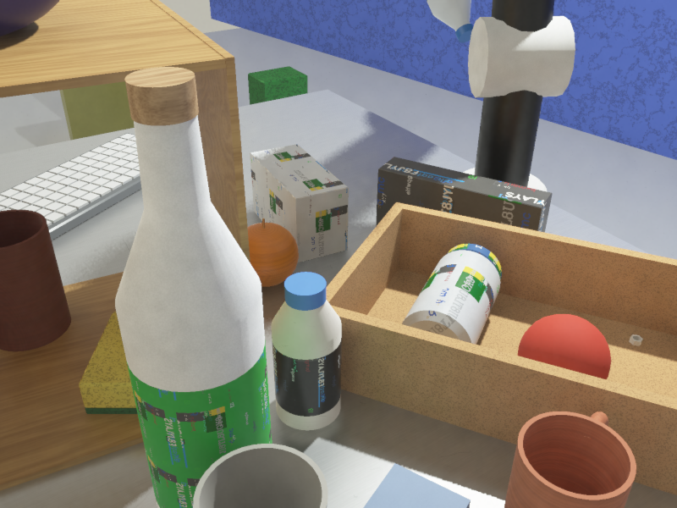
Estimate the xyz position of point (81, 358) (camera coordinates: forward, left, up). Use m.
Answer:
(0.583, 0.223, -0.091)

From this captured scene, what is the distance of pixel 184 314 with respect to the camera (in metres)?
0.322

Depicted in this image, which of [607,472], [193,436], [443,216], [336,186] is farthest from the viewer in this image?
[336,186]

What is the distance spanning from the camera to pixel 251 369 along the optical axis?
0.359m

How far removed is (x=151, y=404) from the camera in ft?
1.161

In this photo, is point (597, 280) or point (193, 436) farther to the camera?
point (597, 280)

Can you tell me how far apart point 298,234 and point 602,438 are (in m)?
0.384

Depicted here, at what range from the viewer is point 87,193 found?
83.0cm

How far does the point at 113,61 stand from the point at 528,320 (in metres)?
0.433

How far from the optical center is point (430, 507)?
0.400 meters

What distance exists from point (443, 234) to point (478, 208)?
2.17 inches

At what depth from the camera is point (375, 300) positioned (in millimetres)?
656

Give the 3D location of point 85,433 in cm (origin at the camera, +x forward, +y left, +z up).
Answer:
(51.0, 19.3, -13.6)

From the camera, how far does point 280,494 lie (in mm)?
377

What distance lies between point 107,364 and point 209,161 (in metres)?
0.182

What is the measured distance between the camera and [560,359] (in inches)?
19.88

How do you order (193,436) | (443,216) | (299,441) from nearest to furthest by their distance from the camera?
(193,436), (299,441), (443,216)

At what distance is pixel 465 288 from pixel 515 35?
0.292 m

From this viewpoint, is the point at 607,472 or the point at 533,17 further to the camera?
the point at 533,17

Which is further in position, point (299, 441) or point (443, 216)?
point (443, 216)

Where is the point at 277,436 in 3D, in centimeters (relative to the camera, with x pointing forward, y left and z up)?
(51.5, 4.7, -14.0)

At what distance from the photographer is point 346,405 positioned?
21.39 inches

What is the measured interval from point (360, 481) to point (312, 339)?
0.108m
